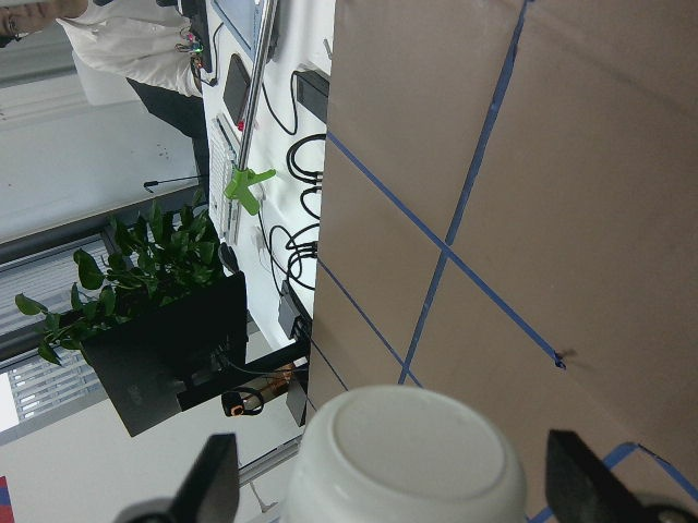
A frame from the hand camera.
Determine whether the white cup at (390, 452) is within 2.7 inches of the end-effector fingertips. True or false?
true

